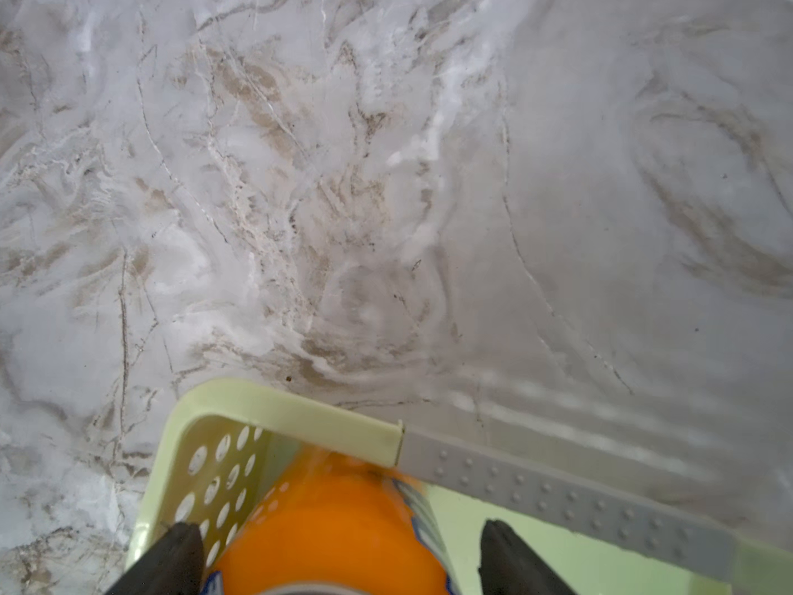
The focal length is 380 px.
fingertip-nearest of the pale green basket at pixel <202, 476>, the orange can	the orange can
